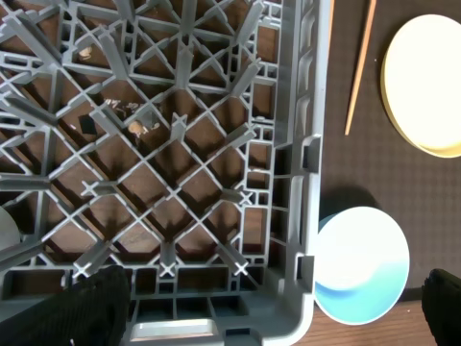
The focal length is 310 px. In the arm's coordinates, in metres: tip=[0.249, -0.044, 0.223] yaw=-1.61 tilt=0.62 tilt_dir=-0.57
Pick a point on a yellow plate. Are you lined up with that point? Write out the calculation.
Yellow plate: at (438, 85)
Going straight down, the gripper lands at: (198, 223)
Offset right in the image ≈ 0.309 m
Offset up in the image ≈ 0.178 m
Image right, in the arm's axes = (cos(yaw), sin(yaw)) = (cos(-1.61), sin(-1.61)) = (-0.039, -0.999)
Image up, in the arm's axes = (-sin(yaw), cos(yaw)) = (0.999, -0.039)
Move = offset right · image right + offset up · image up = 0.309 · (-0.039, -0.999) + 0.178 · (0.999, -0.039) = (0.166, -0.316) m
New position = tip + move = (0.249, -0.044) + (0.166, -0.316) = (0.415, -0.360) m
Length of the move = √(0.166² + (-0.316)²) = 0.357 m
Lined up (within 0.02 m)? 0.357 ≥ 0.02, so no
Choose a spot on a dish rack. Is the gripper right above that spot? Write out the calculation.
Dish rack: at (92, 70)
Going straight down, the gripper lands at: (198, 223)
Offset right in the image ≈ -0.095 m
Offset up in the image ≈ 0.135 m
Image right, in the arm's axes = (cos(yaw), sin(yaw)) = (cos(-1.61), sin(-1.61)) = (-0.039, -0.999)
Image up, in the arm's axes = (-sin(yaw), cos(yaw)) = (0.999, -0.039)
Move = offset right · image right + offset up · image up = -0.095 · (-0.039, -0.999) + 0.135 · (0.999, -0.039) = (0.139, 0.090) m
New position = tip + move = (0.249, -0.044) + (0.139, 0.090) = (0.388, 0.046) m
Length of the move = √(0.139² + 0.090²) = 0.166 m
Lined up (within 0.02 m)? 0.166 ≥ 0.02, so no
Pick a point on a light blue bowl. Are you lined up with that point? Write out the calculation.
Light blue bowl: at (354, 306)
Going straight down, the gripper lands at: (198, 223)
Offset right in the image ≈ 0.166 m
Offset up in the image ≈ -0.091 m
Image right, in the arm's axes = (cos(yaw), sin(yaw)) = (cos(-1.61), sin(-1.61)) = (-0.039, -0.999)
Image up, in the arm's axes = (-sin(yaw), cos(yaw)) = (0.999, -0.039)
Move = offset right · image right + offset up · image up = 0.166 · (-0.039, -0.999) + (-0.091) · (0.999, -0.039) = (-0.097, -0.162) m
New position = tip + move = (0.249, -0.044) + (-0.097, -0.162) = (0.152, -0.206) m
Length of the move = √((-0.097)² + (-0.162)²) = 0.189 m
Lined up (within 0.02 m)? 0.189 ≥ 0.02, so no
